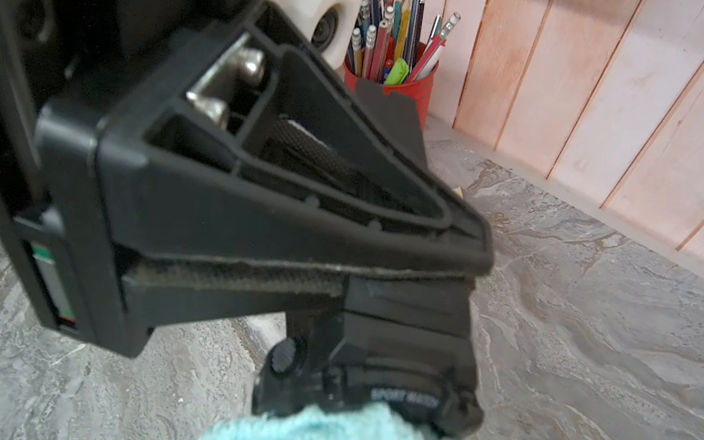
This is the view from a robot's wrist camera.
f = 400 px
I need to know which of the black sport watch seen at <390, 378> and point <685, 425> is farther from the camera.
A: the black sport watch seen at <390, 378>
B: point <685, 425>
B
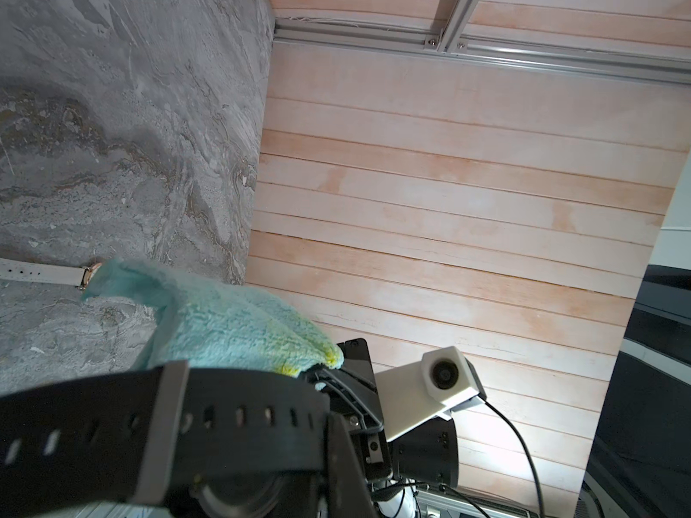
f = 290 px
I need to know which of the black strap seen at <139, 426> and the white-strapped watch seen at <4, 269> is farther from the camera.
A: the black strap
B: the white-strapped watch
B
